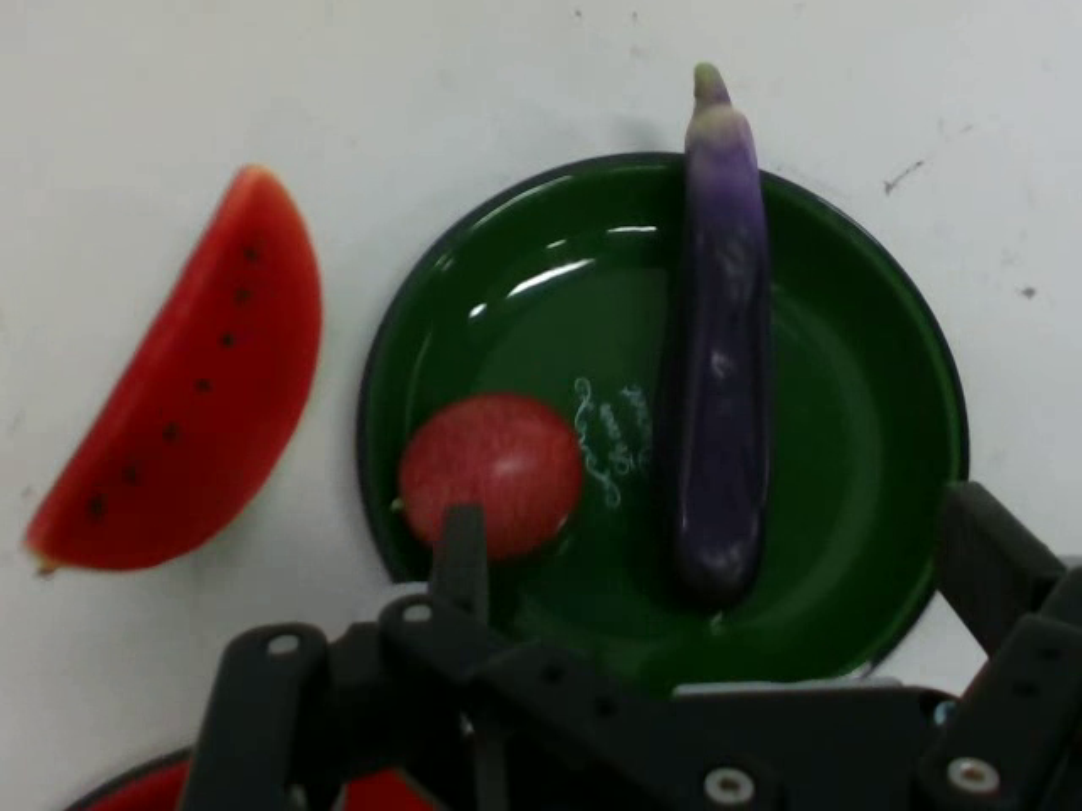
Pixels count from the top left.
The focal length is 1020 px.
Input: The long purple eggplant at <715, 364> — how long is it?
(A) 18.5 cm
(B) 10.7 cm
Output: (A)
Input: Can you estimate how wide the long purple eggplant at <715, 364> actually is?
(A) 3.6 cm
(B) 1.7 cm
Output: (A)
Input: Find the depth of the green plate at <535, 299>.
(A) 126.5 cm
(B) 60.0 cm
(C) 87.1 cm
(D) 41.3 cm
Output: (D)
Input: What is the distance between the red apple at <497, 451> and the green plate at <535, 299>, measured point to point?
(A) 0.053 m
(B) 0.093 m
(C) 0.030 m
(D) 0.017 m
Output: (B)
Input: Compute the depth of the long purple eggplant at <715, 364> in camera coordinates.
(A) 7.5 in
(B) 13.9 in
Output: (B)
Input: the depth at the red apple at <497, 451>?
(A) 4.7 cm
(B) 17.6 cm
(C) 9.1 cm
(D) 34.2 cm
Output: (D)
